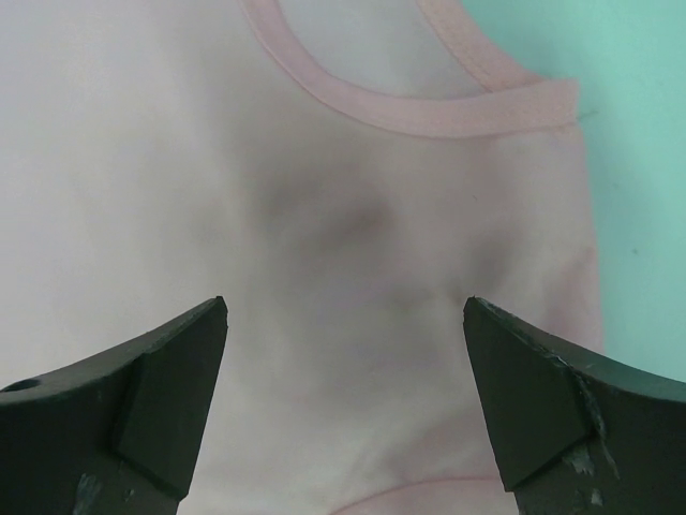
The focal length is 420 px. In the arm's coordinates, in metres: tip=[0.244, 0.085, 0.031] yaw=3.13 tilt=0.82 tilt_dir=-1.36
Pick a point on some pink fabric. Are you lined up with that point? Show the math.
Pink fabric: pixel (323, 215)
Where the gripper would land if lowered straight down: (355, 298)
Error right in the image ≈ -0.012 m
Error up in the image ≈ 0.033 m
Image right, in the arm's axes = (cos(yaw), sin(yaw)) = (cos(3.13), sin(3.13)) = (-1.000, 0.012)
Image up, in the arm's axes = (-sin(yaw), cos(yaw)) = (-0.012, -1.000)
Move = error right · image right + error up · image up = -0.012 · (-1.000, 0.012) + 0.033 · (-0.012, -1.000) = (0.012, -0.033) m
Goal = tip + move = (0.244, 0.085) + (0.012, -0.033) = (0.256, 0.052) m
Distance to move = √(0.012² + (-0.033)²) = 0.035 m
Lined up (within 0.02 m)? 0.035 ≥ 0.02, so no
